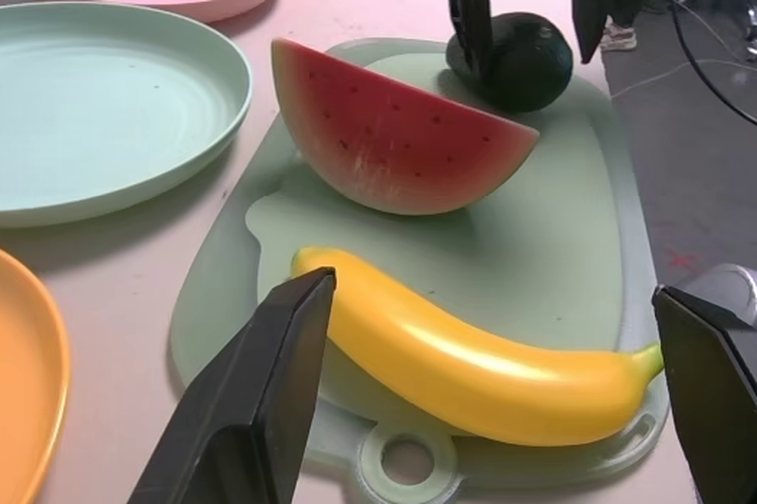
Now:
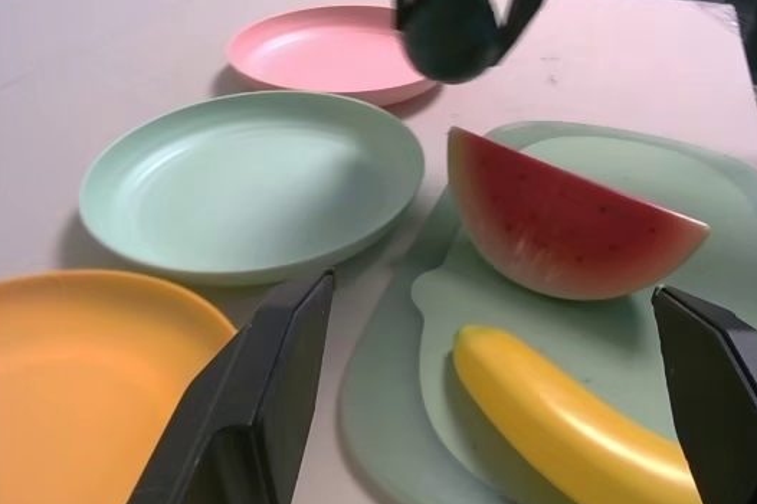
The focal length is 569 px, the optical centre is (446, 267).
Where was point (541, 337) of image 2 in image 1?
[384, 255]
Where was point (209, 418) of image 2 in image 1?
on the gripper
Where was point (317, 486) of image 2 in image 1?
[147, 427]
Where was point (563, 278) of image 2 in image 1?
[403, 194]
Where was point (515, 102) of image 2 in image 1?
[356, 18]
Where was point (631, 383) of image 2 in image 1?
[472, 291]
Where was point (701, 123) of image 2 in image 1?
hidden
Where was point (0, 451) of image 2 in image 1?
out of view
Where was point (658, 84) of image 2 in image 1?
[501, 0]
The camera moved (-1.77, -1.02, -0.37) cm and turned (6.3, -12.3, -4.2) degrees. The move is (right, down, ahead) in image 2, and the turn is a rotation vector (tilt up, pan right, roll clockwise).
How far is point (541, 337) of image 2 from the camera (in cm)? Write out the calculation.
In image 1: (384, 255)
Lens distortion: small
Without the rotation = (384, 255) rotated by (-6.3, 12.3, 4.2) degrees = (505, 318)
Shift in x = 505 - 541 = -36 px
Pixels from centre = 505 - 446 = 59 px
Depth = (focal length * move right - pixels from centre * move ahead) / shift = (569 * (-1.77) - 59 * (-0.37)) / (-36) = (-1007.13 - (-21.83)) / (-36) = -985.3 / (-36) = 27.4 cm
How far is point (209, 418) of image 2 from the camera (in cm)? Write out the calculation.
In image 1: it moves with the camera, so can't triangulate
Estimated depth ≈ 7.9 cm
